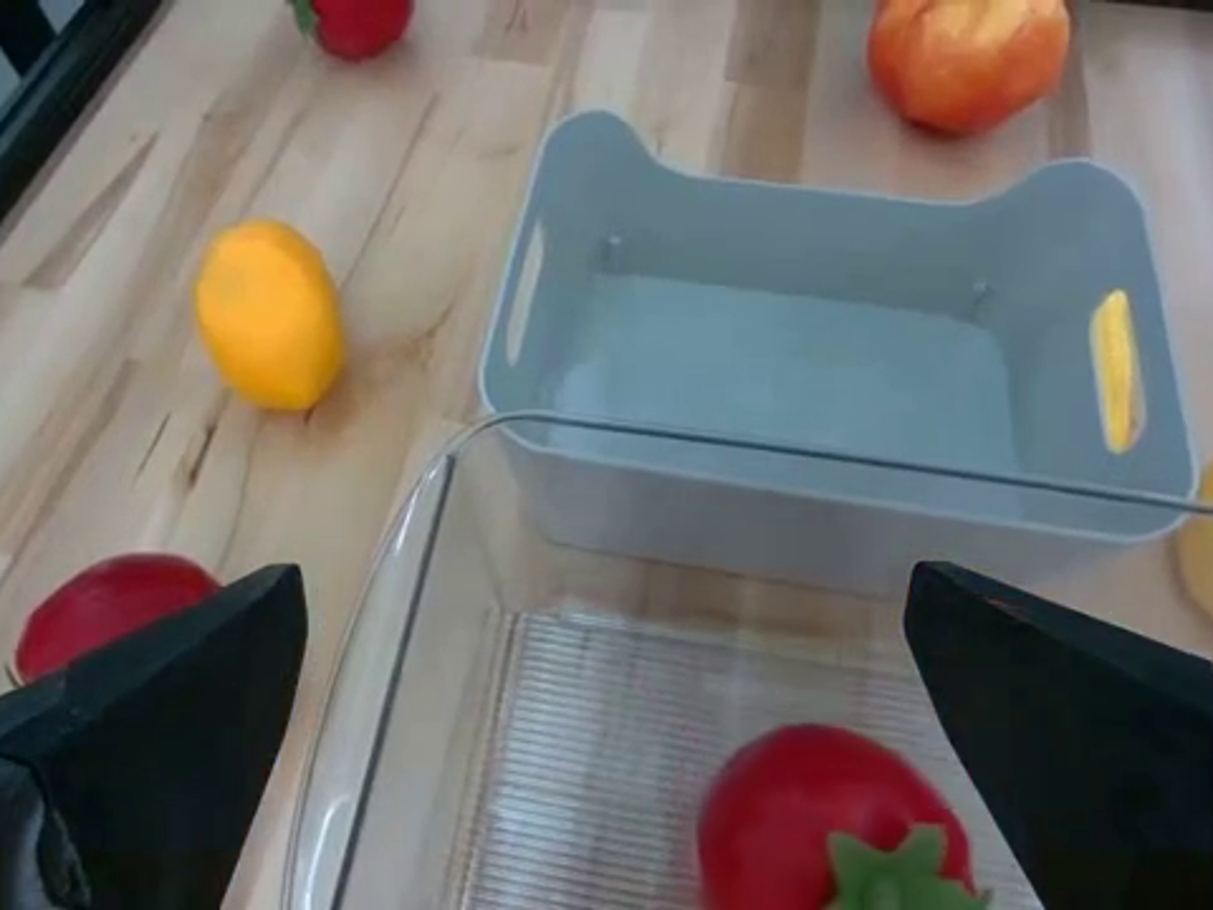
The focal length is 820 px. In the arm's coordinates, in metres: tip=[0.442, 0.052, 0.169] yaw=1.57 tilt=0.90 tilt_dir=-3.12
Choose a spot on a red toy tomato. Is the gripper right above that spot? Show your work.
Red toy tomato: pixel (132, 590)
Spot straight below the gripper: (579, 808)
Offset right in the image ≈ -0.127 m
Offset up in the image ≈ 0.050 m
Image right, in the arm's axes = (cos(yaw), sin(yaw)) = (cos(1.57), sin(1.57)) = (0.001, 1.000)
Image up, in the arm's axes = (-sin(yaw), cos(yaw)) = (-1.000, 0.001)
Move = offset right * image right + offset up * image up = -0.127 * (0.001, 1.000) + 0.050 * (-1.000, 0.001) = (-0.050, -0.127) m
Target = tip + move = (0.442, 0.052) + (-0.050, -0.127) = (0.392, -0.075) m
Length of the move = sqrt((-0.050)^2 + (-0.127)^2) = 0.136 m
Lined up (within 0.02 m)? 0.136 >= 0.02, so no
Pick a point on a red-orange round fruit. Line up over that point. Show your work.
Red-orange round fruit: pixel (969, 54)
Spot straight below the gripper: (579, 808)
Offset right in the image ≈ 0.172 m
Offset up in the image ≈ 0.286 m
Image right, in the arm's axes = (cos(yaw), sin(yaw)) = (cos(1.57), sin(1.57)) = (0.001, 1.000)
Image up, in the arm's axes = (-sin(yaw), cos(yaw)) = (-1.000, 0.001)
Move = offset right * image right + offset up * image up = 0.172 * (0.001, 1.000) + 0.286 * (-1.000, 0.001) = (-0.286, 0.172) m
Target = tip + move = (0.442, 0.052) + (-0.286, 0.172) = (0.156, 0.224) m
Length of the move = sqrt((-0.286)^2 + 0.172^2) = 0.334 m
Lined up before the move (within 0.02 m)? 0.334 >= 0.02, so no
